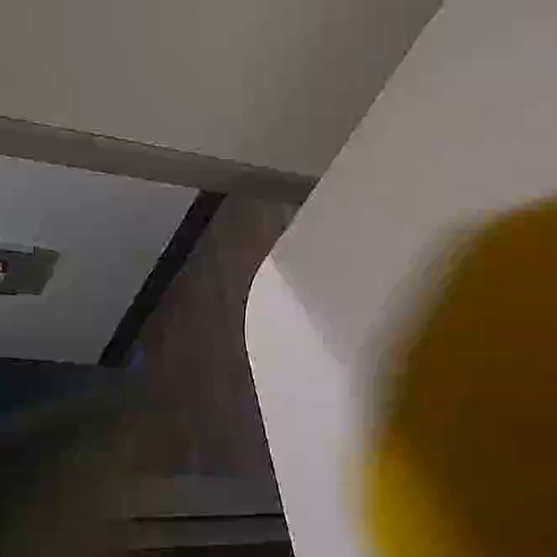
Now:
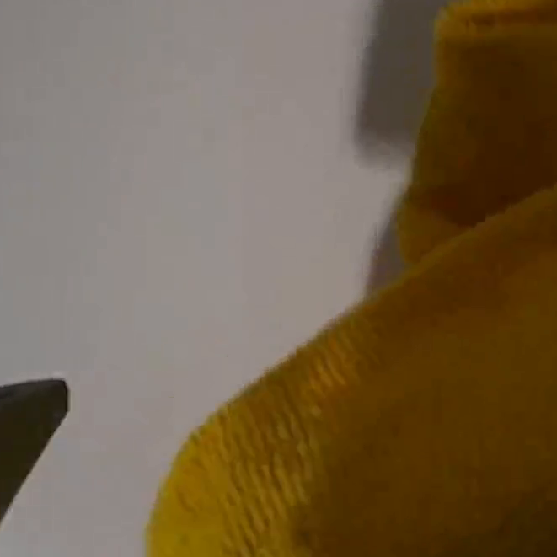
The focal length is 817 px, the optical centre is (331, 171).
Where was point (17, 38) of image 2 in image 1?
[523, 166]
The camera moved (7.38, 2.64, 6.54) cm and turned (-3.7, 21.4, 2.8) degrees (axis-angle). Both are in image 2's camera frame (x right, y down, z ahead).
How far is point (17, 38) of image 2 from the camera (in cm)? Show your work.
Same point in image 1: (523, 166)
Lens distortion: too large to triangulate
Depth by eye ~ 33.8 cm
